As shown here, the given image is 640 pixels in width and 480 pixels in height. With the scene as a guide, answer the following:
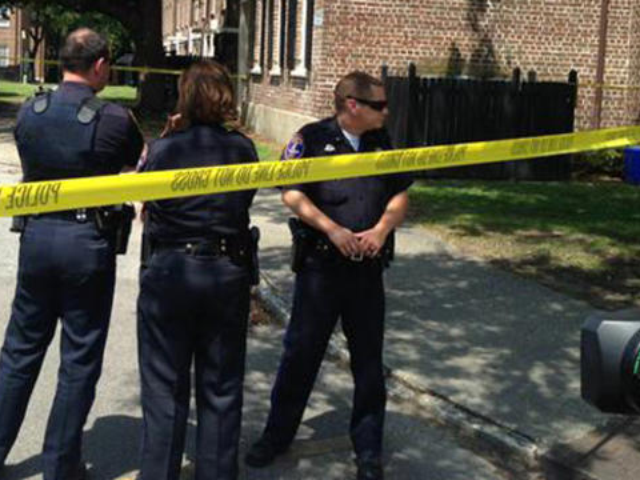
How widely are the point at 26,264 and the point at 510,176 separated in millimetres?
12920

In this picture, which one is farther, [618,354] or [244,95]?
[244,95]

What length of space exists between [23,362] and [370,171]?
1.74 meters

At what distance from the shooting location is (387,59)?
1852cm

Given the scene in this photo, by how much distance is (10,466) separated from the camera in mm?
4461

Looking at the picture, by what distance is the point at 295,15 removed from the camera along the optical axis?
21.3 m

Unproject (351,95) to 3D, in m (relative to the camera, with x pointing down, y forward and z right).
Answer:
(-0.65, 4.32, 0.14)

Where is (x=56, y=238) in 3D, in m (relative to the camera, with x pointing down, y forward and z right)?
(-0.01, 3.99, -1.11)

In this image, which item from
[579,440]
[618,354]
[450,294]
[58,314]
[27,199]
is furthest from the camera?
[450,294]

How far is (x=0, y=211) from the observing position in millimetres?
3354

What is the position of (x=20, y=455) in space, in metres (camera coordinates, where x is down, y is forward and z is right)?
(1.04, 4.59, -1.45)

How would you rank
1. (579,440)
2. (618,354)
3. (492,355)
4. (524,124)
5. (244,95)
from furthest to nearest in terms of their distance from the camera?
1. (244,95)
2. (524,124)
3. (492,355)
4. (579,440)
5. (618,354)

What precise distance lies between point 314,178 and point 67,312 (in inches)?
47.6

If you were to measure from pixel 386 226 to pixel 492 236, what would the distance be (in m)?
6.25

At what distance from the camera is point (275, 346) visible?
6.64 m

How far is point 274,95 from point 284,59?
1.07m

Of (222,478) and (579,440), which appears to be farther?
(579,440)

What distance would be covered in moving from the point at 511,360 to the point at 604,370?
3519mm

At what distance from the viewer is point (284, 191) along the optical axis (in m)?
4.44

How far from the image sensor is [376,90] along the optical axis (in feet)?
14.2

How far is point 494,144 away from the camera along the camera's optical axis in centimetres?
496

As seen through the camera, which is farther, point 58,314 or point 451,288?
point 451,288

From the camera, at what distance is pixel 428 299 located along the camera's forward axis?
7.78m
